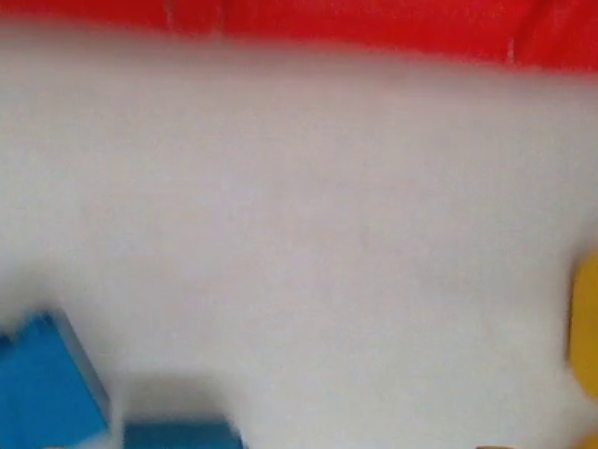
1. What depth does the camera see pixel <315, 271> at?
Approx. 236 millimeters.
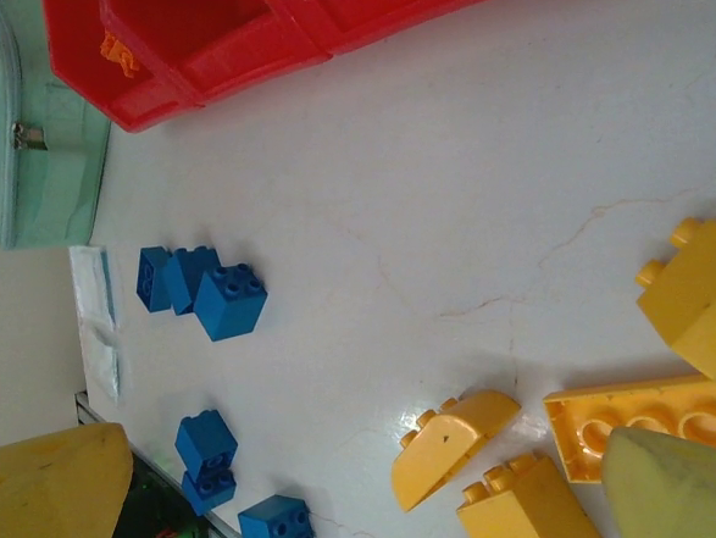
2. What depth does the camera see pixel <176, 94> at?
Approx. 296 millimeters.
